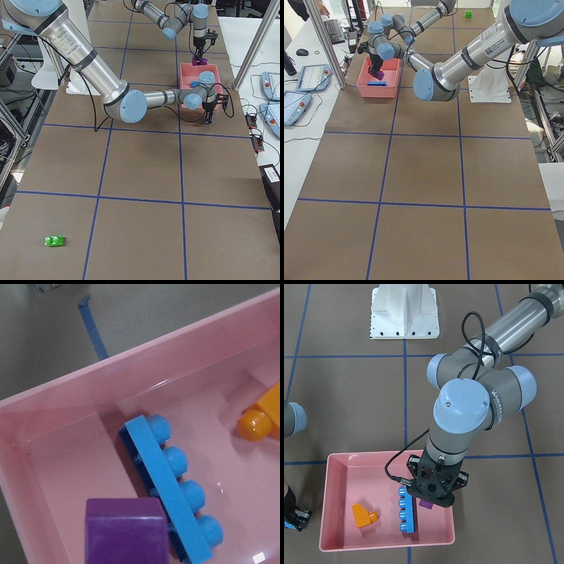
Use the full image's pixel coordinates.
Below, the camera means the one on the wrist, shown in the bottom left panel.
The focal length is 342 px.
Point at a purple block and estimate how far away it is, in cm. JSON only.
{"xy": [126, 549], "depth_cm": 11.8}
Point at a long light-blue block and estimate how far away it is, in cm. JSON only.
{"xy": [173, 490], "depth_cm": 28.7}
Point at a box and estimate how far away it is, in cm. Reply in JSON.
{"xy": [12, 476], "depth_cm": 24.0}
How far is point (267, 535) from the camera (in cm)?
31.5
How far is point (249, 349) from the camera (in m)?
0.347
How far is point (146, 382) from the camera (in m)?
0.310
